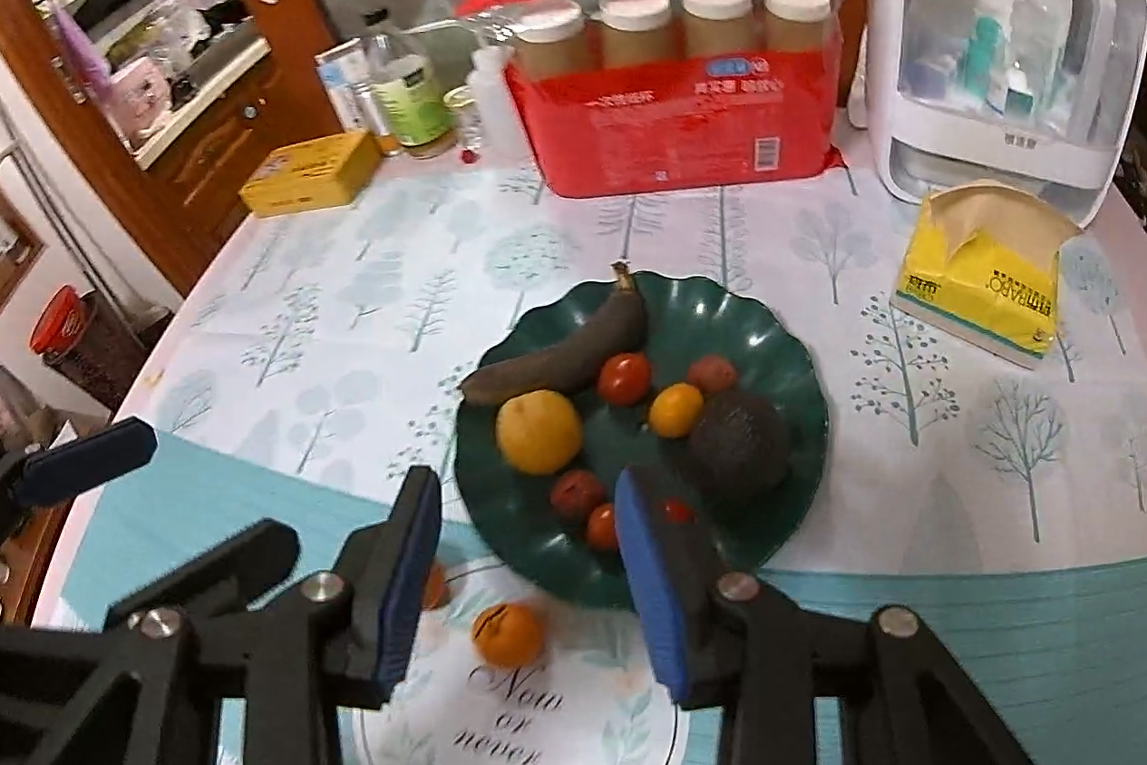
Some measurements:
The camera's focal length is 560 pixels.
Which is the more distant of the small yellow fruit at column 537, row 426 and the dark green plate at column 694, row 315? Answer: the dark green plate
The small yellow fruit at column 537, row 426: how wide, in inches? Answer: 2.0 in
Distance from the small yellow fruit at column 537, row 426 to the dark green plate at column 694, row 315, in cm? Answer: 14.6 cm
